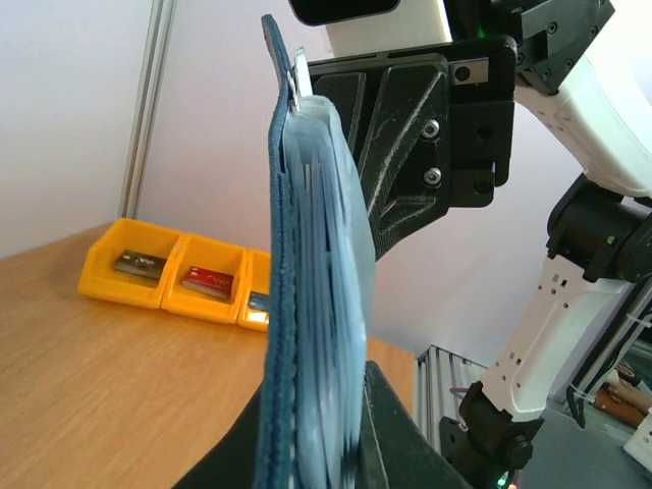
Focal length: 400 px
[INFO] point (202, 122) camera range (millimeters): 804
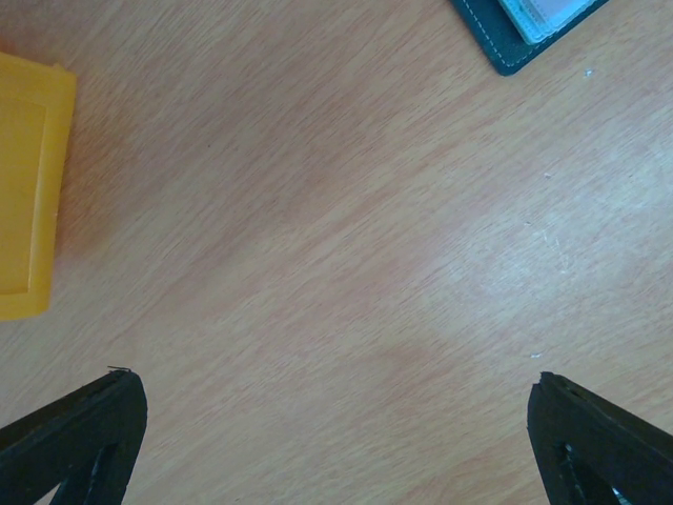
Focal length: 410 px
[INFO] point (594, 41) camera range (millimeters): 168
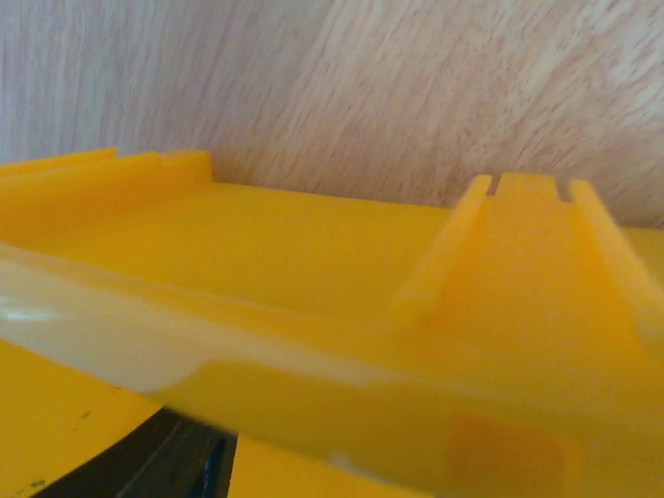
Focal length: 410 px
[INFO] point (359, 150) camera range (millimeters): 104
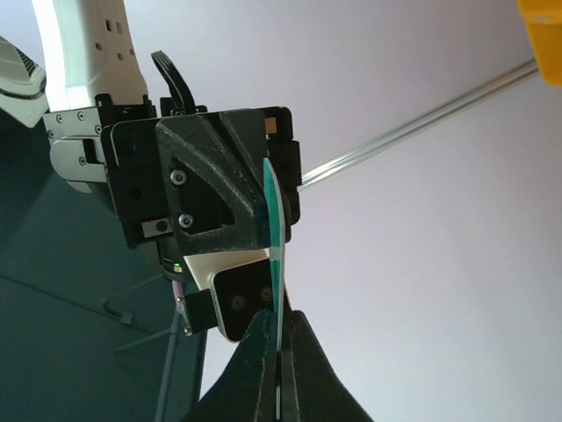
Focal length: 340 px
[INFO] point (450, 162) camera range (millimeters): 739
